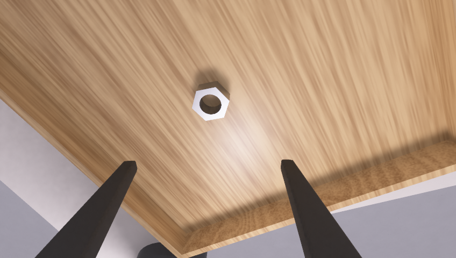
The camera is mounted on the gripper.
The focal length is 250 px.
The nut at column 208, row 109, left or right of the fingertips, and how much?
0.7 cm to the left
In the left-right direction, how far is the point at column 371, row 174 from the fingers?
A. 13.7 cm to the right
B. 13.7 cm to the left
A
Relative to the gripper's current aim, how far over and up or down is the tray at column 282, row 83?
A. 5.1 cm to the right, then 0.6 cm up
B. 5.1 cm to the left, then 0.6 cm up
A
What's the left-right separation from the fingertips to the point at column 93, row 127?
A. 11.0 cm to the left
B. 11.0 cm to the right
A
Along the gripper's pointing direction, would the nut at column 208, row 109 lie beyond a 20 cm advance?
A. Yes
B. No
B
